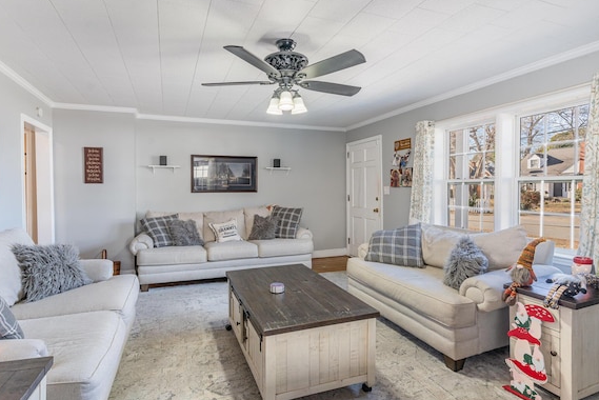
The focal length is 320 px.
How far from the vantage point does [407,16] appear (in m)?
2.06

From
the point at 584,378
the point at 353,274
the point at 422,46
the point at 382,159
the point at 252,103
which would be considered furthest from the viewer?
the point at 382,159

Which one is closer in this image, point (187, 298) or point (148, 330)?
point (148, 330)

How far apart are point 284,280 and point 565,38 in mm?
2820

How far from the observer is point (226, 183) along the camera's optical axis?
210 inches

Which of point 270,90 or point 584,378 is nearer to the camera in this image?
point 584,378

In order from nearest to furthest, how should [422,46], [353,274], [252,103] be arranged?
[422,46], [353,274], [252,103]

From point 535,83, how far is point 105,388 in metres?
3.94

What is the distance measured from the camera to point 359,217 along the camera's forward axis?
5690 millimetres

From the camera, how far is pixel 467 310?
7.35ft

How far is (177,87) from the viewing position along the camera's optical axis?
11.4ft

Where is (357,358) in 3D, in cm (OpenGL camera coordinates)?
(35, -97, -201)

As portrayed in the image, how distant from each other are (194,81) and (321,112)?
1.98 m

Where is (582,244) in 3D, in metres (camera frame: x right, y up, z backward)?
(2.22, -0.35, -2.60)

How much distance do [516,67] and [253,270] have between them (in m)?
3.07

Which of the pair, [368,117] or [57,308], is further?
[368,117]

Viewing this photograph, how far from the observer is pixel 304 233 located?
499 cm

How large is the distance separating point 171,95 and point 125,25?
172 centimetres

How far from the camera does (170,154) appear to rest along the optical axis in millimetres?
5007

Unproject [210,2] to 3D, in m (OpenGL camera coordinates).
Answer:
(-0.53, 1.16, -1.85)

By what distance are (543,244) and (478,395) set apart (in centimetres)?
139

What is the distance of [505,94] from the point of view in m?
3.20

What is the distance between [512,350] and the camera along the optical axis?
7.11 feet
